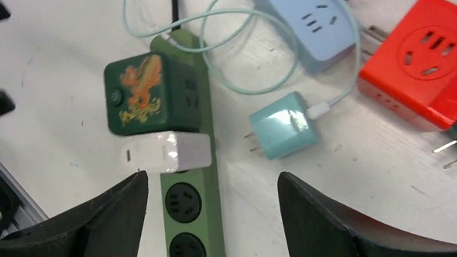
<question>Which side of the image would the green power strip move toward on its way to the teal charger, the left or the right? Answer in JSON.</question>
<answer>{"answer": "right"}</answer>
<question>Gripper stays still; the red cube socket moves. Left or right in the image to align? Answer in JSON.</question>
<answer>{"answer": "left"}</answer>
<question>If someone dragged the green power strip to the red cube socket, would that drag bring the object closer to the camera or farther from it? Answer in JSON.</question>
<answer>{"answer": "closer"}</answer>
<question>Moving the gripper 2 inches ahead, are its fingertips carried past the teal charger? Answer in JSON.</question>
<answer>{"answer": false}</answer>
